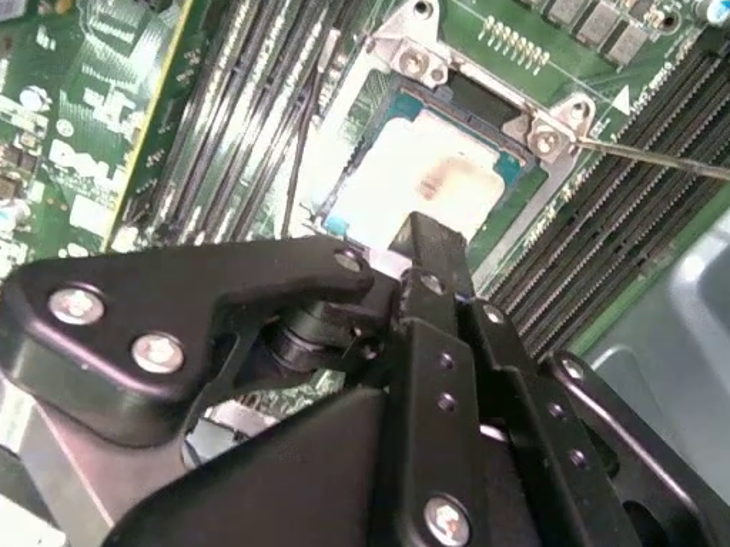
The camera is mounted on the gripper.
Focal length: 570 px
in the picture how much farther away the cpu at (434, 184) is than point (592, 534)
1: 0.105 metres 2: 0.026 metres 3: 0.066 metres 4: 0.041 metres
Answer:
1
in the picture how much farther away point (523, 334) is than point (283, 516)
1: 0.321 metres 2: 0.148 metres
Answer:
2
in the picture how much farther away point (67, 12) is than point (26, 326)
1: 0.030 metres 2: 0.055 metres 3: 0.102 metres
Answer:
3
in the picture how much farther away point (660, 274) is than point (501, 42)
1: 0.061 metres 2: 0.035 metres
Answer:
2
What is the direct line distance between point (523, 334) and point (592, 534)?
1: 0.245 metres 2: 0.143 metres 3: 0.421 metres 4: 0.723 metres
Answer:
2
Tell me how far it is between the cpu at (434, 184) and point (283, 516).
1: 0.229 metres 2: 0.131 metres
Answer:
2
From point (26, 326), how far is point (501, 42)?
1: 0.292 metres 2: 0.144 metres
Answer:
2
